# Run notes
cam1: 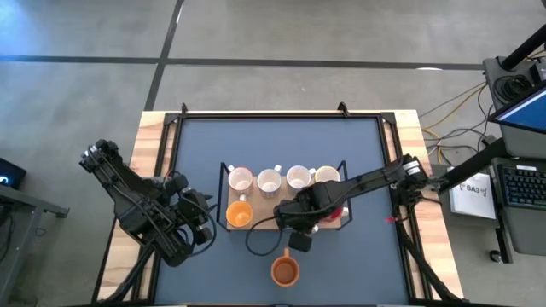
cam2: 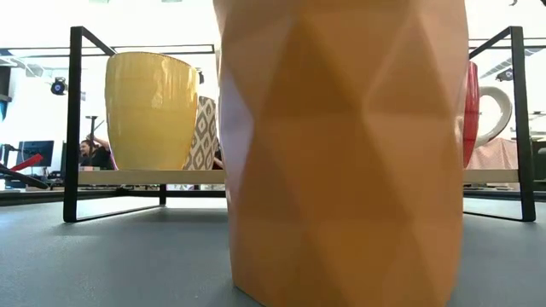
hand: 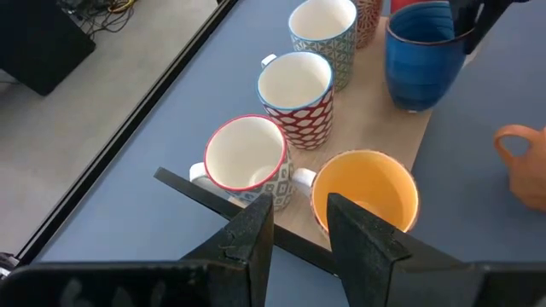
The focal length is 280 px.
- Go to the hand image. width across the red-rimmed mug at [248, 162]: 3.6 in
